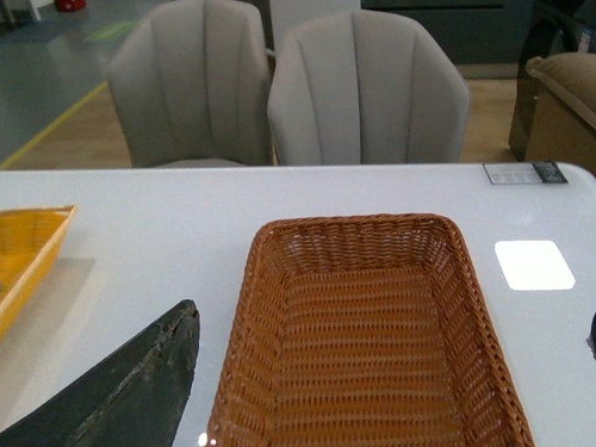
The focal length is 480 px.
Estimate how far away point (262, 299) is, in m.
0.493
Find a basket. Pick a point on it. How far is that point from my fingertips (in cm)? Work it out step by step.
Where the fingertips would meet: pixel (393, 316), depth ≈ 10.0 cm
Basket: pixel (368, 224), depth ≈ 57.3 cm
Ahead = object depth − fingertip depth = 57.3 − 10.0 = 47.3 cm
Right of the fingertips ≈ 0.7 cm
Down from the fingertips ≈ -0.4 cm
Total distance = √(ahead² + right² + down²) = √(47.3² + 0.7² + (-0.4)²) = 47.3 cm
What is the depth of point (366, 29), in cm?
105.7
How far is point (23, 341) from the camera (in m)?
0.519
